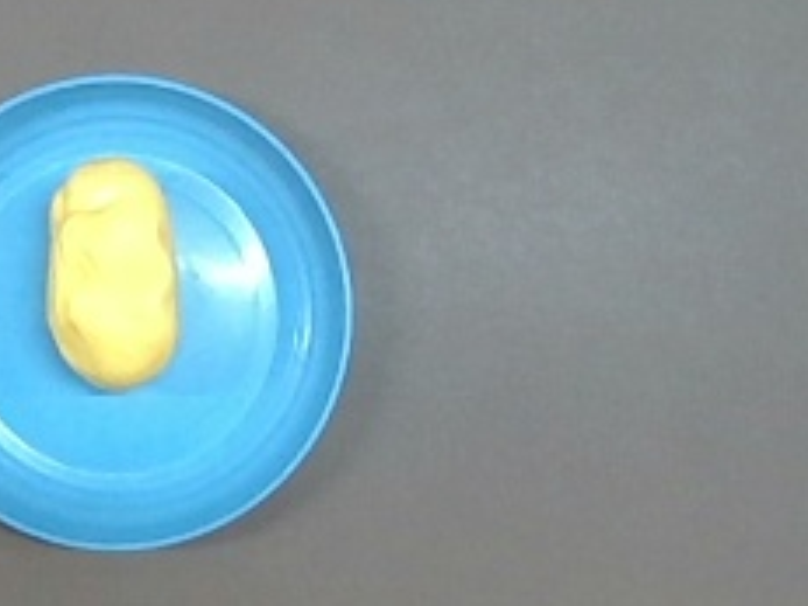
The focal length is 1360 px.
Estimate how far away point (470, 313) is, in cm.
58.2
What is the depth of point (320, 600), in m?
0.588
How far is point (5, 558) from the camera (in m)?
0.590
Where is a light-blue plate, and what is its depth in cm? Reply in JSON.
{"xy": [78, 464], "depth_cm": 58.0}
